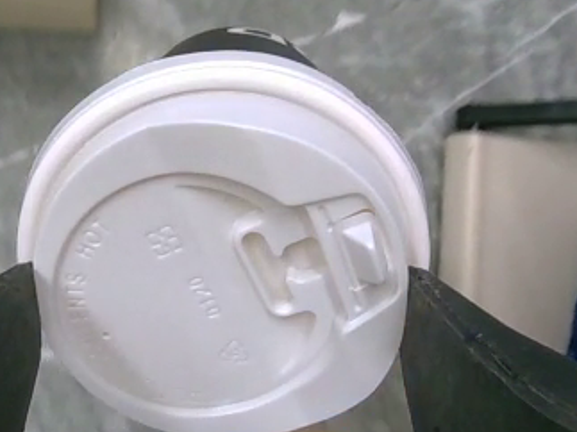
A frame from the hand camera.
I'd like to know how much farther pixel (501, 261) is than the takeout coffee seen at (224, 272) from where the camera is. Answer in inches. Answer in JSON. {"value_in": 12.5}
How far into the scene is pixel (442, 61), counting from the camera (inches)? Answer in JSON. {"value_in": 19.2}
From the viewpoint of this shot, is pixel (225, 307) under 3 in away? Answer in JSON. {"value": false}
